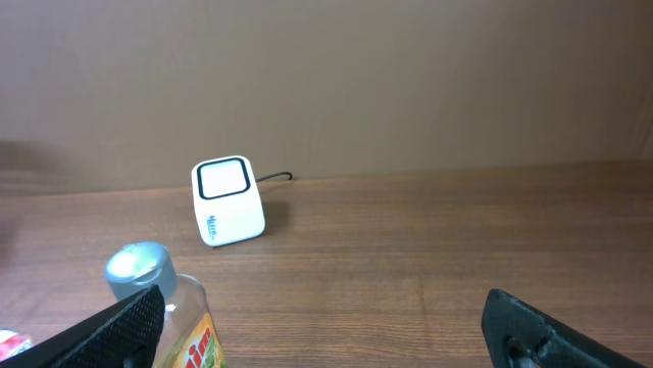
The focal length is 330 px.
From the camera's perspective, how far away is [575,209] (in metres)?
0.462

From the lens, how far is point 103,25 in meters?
0.540

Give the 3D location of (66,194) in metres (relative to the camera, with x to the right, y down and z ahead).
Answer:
(-0.535, 0.024, 0.684)

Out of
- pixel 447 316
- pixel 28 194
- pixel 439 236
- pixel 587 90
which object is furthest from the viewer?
pixel 28 194

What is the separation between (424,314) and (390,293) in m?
0.041

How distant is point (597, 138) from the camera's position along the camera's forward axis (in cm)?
55.7

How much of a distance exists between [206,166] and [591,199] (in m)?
0.571

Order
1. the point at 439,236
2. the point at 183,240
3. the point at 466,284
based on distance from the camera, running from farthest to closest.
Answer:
the point at 183,240 > the point at 439,236 > the point at 466,284

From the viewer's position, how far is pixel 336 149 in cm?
60.5

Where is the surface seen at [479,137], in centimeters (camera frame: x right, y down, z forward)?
(27.1, -8.0, 57.4)

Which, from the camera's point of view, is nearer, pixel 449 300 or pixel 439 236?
pixel 449 300

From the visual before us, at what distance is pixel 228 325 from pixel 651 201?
22.94 inches

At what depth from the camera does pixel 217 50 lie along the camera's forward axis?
1.783 feet

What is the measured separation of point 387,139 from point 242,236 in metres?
0.301

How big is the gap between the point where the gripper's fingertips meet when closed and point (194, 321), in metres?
0.128

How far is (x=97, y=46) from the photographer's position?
21.91 inches

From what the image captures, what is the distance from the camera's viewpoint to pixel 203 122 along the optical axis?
1.977 feet

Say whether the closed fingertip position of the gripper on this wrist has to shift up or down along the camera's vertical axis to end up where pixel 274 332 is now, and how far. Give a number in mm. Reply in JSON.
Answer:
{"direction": "down", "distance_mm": 110}

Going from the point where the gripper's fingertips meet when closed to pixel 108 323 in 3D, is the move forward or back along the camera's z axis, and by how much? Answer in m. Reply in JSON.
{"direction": "back", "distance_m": 0.024}

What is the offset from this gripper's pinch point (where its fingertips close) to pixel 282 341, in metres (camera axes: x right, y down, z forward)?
(-0.038, 0.114, 0.215)

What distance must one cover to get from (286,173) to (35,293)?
1.306 feet

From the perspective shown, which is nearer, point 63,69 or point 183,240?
point 183,240

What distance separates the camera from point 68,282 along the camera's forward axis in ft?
1.376

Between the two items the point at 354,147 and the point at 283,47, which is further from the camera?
the point at 354,147

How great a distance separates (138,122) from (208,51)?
0.198 metres

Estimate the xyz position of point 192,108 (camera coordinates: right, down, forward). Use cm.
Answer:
(-23.5, -13.4, 59.2)

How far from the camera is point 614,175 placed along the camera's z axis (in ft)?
1.756
